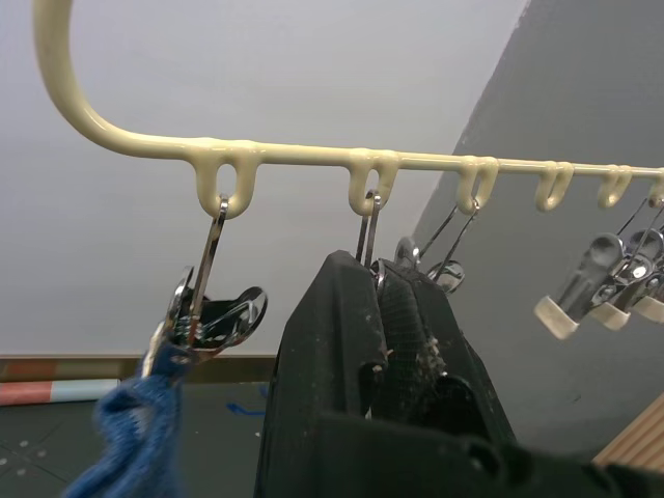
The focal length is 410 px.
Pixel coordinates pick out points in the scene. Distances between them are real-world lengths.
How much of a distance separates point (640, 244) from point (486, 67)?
2.788 ft

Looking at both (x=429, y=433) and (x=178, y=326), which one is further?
(x=178, y=326)

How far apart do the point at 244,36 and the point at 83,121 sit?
69.3cm

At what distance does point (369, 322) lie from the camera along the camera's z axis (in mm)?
69

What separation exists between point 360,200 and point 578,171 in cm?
10.0

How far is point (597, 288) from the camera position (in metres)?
0.163

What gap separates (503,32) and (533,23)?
0.252ft

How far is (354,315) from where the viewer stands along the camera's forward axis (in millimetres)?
70

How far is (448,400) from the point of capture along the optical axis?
64 millimetres

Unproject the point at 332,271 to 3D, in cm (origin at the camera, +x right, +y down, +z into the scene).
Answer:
(0.0, 0.5, 8.5)

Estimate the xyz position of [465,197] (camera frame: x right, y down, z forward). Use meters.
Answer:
(0.048, -0.018, 0.147)

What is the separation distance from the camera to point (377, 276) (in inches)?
3.66

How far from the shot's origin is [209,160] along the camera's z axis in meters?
0.101

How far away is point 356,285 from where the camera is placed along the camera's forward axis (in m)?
0.077

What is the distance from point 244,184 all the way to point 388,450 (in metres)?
0.077

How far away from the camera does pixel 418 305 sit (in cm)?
7.6

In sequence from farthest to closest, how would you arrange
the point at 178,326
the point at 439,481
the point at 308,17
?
the point at 308,17 > the point at 178,326 > the point at 439,481

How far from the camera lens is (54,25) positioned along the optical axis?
0.222ft

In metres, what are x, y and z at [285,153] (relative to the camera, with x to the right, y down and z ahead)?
(-0.012, -0.025, 0.107)

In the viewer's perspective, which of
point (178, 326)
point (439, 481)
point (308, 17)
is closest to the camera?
point (439, 481)

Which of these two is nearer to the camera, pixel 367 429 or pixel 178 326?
pixel 367 429

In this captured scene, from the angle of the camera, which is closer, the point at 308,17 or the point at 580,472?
the point at 580,472
